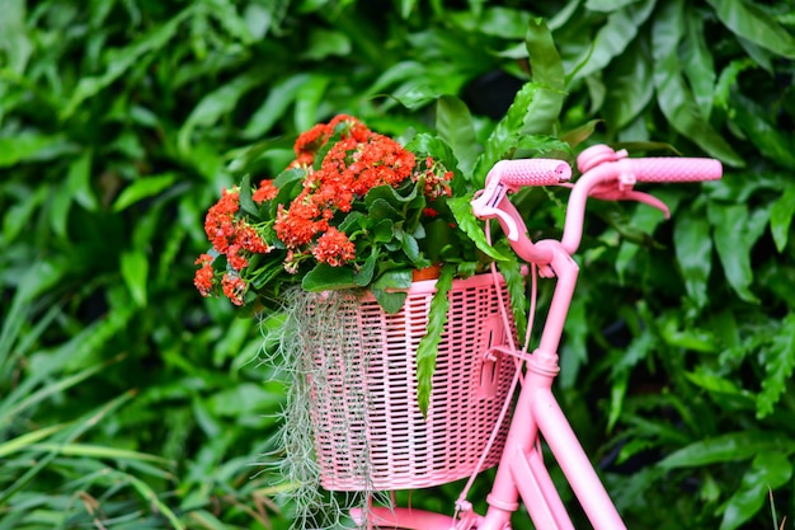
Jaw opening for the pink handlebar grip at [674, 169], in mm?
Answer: Around 32 mm
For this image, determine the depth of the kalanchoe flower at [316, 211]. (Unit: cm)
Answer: Around 157.8 cm
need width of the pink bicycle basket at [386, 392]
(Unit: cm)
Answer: Around 34.1 cm
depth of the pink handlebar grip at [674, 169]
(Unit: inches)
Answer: Around 64.4 in
